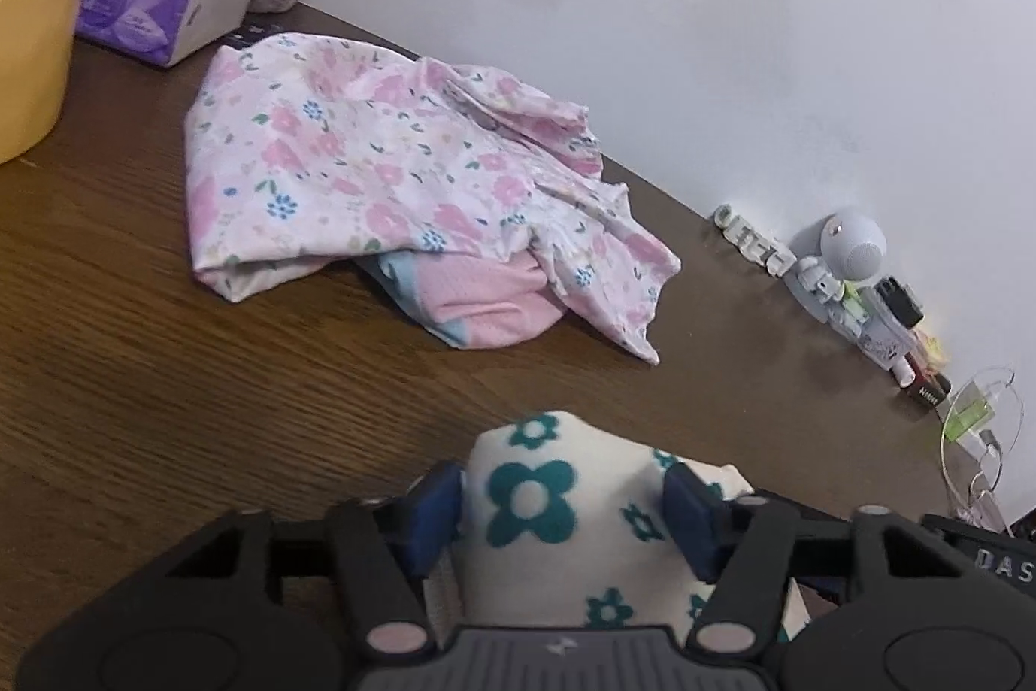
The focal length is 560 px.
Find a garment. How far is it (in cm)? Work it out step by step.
Pixel: (474, 302)
Endpoints: (461, 347), (462, 254)
Apparent span = √((462 − 461)² + (347 − 254)²) = 93 px
Actual span ≈ 3.9 cm
Depth = focal length × actual span ÷ apparent span = 560 × 3.9 ÷ 93 = 23.5 cm
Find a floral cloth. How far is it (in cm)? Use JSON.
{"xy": [328, 150], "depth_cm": 21.1}
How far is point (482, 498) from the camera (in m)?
0.145
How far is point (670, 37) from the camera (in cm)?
47.0
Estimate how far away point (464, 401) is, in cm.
21.8
